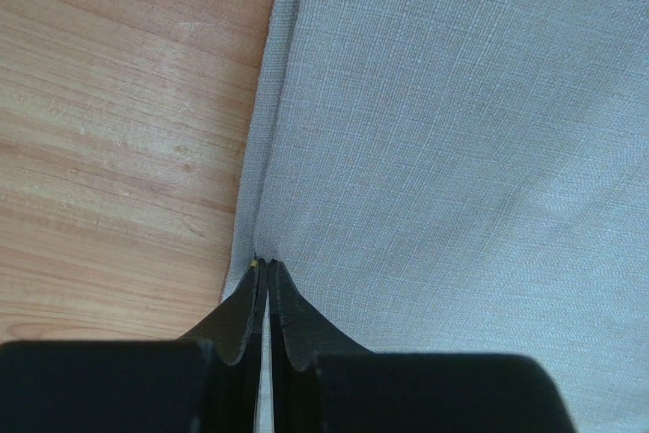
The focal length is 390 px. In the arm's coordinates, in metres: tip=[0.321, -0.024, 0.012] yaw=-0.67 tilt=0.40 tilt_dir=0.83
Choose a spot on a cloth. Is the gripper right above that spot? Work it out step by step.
Cloth: pixel (444, 194)
Spot straight below the gripper: (267, 265)
Gap right in the image ≈ 0.063 m
Gap up in the image ≈ 0.030 m
Image right, in the arm's axes = (cos(yaw), sin(yaw)) = (cos(-0.67), sin(-0.67)) = (0.784, -0.621)
Image up, in the arm's axes = (-sin(yaw), cos(yaw)) = (0.621, 0.784)
Move = gap right · image right + gap up · image up = 0.063 · (0.784, -0.621) + 0.030 · (0.621, 0.784) = (0.068, -0.016) m
Target = tip + move = (0.321, -0.024) + (0.068, -0.016) = (0.389, -0.040) m
Distance to move = √(0.068² + (-0.016)²) = 0.070 m
Lined up (within 0.02 m)? 0.070 ≥ 0.02, so no
